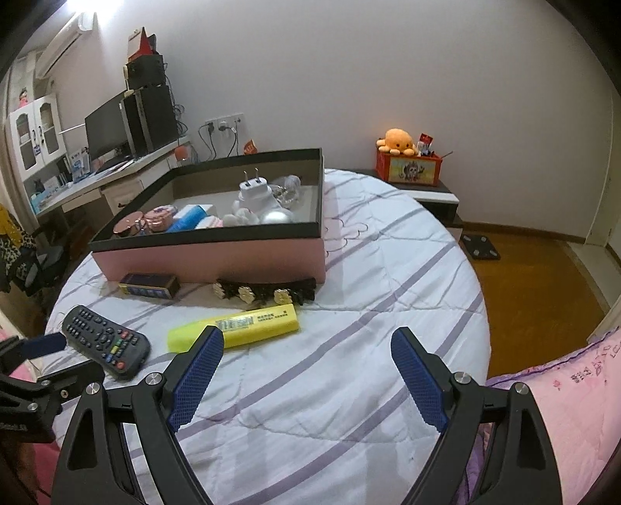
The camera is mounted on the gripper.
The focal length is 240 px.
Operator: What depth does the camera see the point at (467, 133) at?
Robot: About 1009 mm.
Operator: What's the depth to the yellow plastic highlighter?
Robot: About 161 mm.
